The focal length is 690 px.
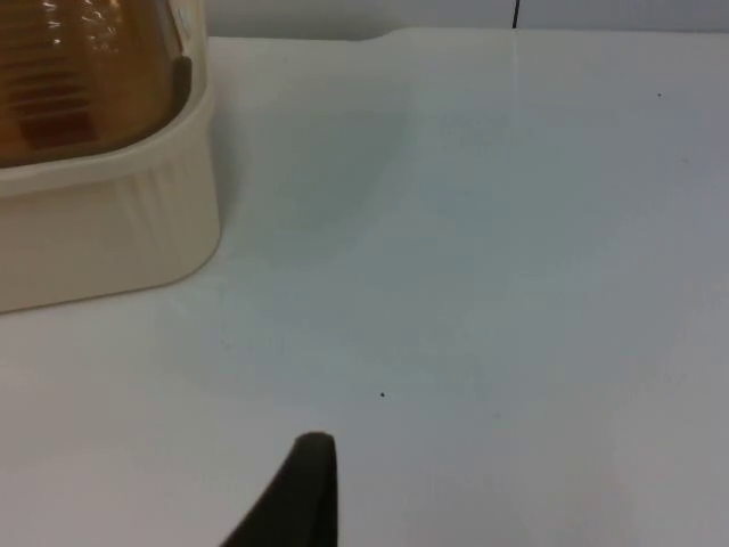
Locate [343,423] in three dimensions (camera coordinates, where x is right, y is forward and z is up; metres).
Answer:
(-0.011, 0.403, -0.076)

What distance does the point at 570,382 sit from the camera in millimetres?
421

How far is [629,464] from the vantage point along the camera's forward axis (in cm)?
38.4

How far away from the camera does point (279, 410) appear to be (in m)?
0.409

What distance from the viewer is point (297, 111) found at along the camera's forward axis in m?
0.622

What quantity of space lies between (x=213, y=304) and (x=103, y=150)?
132mm

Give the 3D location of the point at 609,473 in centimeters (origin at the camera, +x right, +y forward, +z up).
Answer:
(13.4, 38.1, -9.8)

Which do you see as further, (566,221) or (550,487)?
(566,221)

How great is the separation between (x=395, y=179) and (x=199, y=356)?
217 mm

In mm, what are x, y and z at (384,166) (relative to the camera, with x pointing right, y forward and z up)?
(17, 566, 103)

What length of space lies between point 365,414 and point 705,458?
190 millimetres

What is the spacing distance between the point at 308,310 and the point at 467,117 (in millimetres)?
256

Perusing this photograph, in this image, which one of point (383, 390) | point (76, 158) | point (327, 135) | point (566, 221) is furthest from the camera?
point (327, 135)

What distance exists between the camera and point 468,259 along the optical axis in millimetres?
492

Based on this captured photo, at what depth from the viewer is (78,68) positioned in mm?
379

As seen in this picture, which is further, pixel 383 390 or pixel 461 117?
pixel 461 117

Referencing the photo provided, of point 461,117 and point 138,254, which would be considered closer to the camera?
point 138,254

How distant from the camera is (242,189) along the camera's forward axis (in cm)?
54.9

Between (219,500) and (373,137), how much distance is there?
340mm

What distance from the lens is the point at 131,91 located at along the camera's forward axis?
1.254 ft

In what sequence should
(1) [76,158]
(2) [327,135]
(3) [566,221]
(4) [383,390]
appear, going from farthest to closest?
(2) [327,135]
(3) [566,221]
(4) [383,390]
(1) [76,158]

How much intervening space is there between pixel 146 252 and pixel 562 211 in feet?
0.988

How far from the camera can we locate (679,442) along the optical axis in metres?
0.393
